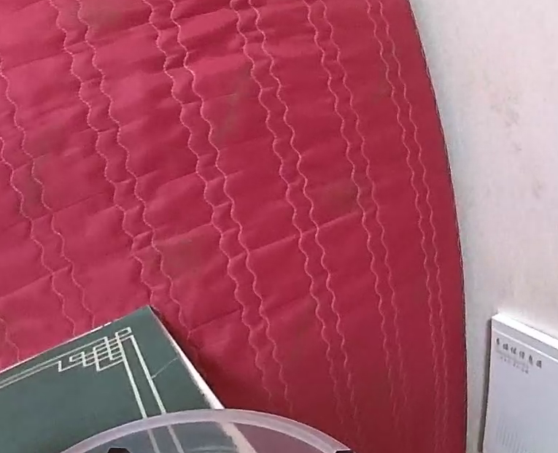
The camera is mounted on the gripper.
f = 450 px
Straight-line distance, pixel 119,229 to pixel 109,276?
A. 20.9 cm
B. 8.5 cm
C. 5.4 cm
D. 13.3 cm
C

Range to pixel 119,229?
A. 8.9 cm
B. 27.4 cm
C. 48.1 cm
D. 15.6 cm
C

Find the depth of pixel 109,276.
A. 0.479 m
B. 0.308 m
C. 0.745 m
A

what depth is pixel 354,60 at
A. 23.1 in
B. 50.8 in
A

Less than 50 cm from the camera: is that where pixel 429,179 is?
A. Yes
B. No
B

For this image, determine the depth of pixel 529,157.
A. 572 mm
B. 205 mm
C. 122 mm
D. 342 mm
A

